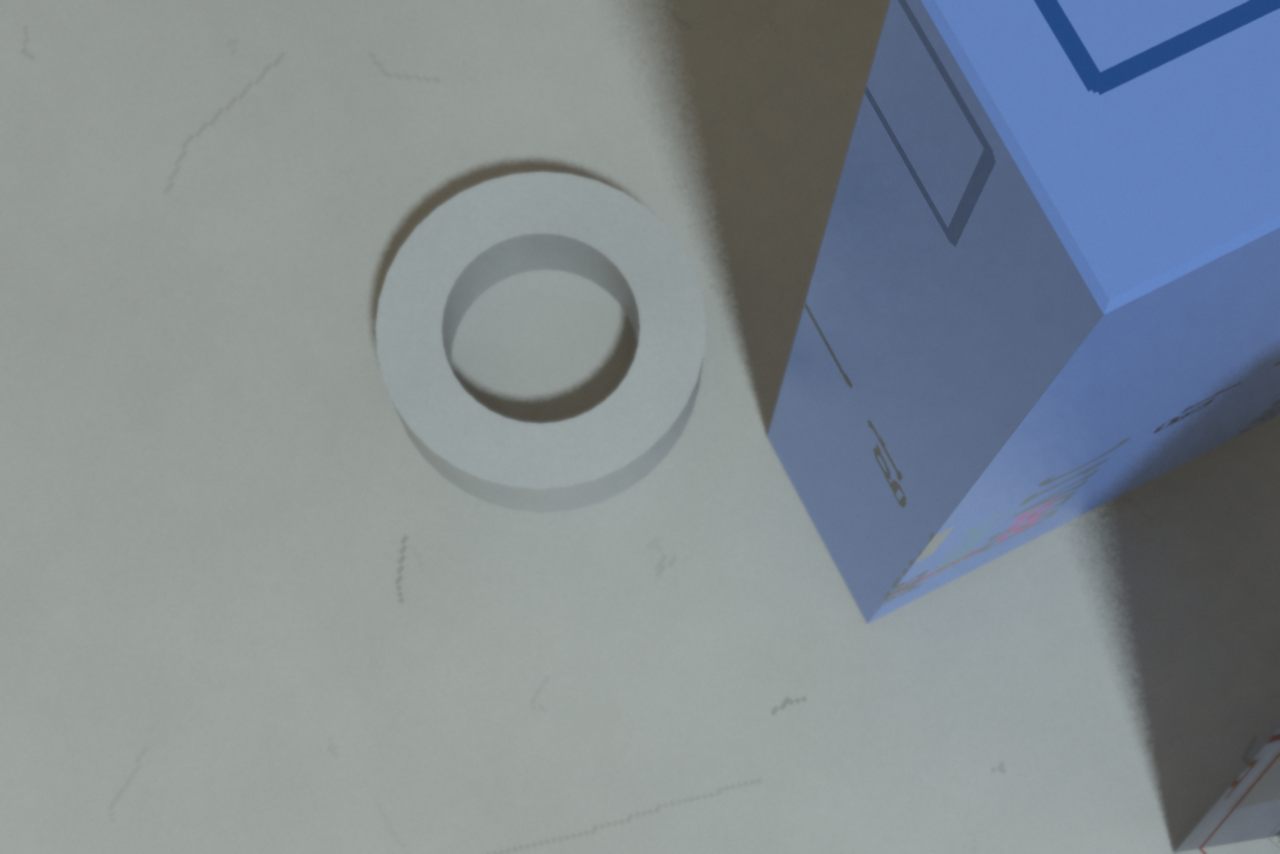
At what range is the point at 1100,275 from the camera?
175mm

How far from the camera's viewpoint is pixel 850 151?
22.5 centimetres

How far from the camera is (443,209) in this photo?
34.3cm

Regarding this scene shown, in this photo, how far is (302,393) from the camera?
13.97 inches

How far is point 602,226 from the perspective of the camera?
34.2cm

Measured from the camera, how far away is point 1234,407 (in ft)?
1.000

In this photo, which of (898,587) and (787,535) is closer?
(898,587)

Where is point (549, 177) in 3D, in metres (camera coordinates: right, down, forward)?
(-0.015, -0.041, 0.344)

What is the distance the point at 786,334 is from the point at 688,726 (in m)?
0.069

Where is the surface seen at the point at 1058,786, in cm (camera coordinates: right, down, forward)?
(6.8, 5.8, 34.0)

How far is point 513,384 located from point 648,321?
0.030 meters

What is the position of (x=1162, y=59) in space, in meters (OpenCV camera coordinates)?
(0.045, -0.032, 0.180)

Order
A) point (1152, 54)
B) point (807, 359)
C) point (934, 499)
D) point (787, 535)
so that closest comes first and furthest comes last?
point (1152, 54), point (934, 499), point (807, 359), point (787, 535)

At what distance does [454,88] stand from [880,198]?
0.529ft

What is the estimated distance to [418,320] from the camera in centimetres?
33.8

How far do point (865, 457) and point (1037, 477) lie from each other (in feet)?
0.099

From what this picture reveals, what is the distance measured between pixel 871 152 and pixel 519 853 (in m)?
0.160

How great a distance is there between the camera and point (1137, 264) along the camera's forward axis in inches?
6.90

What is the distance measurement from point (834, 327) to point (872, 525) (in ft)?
0.149

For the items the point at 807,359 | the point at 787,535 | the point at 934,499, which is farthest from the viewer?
the point at 787,535

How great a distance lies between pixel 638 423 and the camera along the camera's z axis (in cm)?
33.4

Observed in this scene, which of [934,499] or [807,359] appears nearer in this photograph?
[934,499]
